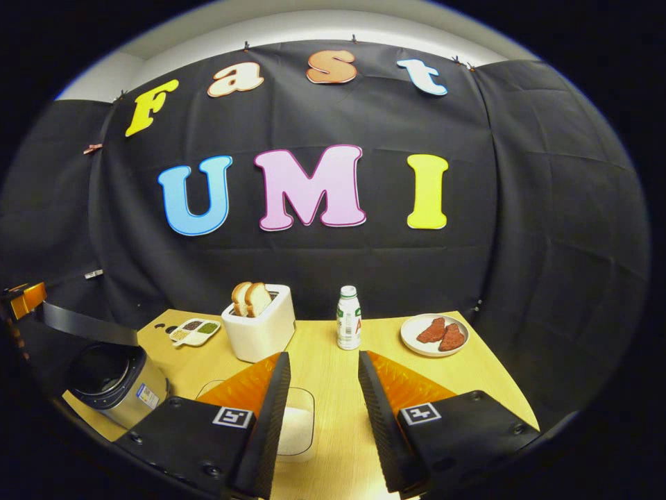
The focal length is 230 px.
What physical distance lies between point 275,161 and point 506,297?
3.611 ft

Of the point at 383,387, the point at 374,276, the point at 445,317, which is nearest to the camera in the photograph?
the point at 383,387

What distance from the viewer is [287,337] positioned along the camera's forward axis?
584mm

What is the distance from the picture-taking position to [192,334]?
0.559 metres

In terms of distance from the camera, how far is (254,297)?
50.3 centimetres

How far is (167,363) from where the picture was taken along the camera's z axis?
0.417 metres

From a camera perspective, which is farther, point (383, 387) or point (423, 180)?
point (423, 180)

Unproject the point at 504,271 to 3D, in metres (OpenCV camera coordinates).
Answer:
(0.734, 0.095, 0.745)

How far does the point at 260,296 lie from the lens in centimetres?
52.8

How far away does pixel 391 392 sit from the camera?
3.33 inches

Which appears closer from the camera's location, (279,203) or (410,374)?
(410,374)

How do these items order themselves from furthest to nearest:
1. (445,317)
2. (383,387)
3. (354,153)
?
(354,153)
(445,317)
(383,387)

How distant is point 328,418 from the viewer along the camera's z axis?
316 mm

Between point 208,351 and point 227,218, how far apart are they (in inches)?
20.19

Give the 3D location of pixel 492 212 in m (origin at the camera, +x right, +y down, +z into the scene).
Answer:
(0.710, -0.190, 0.791)

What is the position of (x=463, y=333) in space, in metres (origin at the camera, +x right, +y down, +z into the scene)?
(0.380, 0.267, 0.520)

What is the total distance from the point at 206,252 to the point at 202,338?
37.1 centimetres

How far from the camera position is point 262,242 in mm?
763

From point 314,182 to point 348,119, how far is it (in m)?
0.309

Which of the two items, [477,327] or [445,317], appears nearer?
[445,317]

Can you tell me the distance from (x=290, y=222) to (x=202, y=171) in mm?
409

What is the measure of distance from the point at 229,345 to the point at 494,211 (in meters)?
1.176

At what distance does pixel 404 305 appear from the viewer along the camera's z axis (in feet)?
2.790
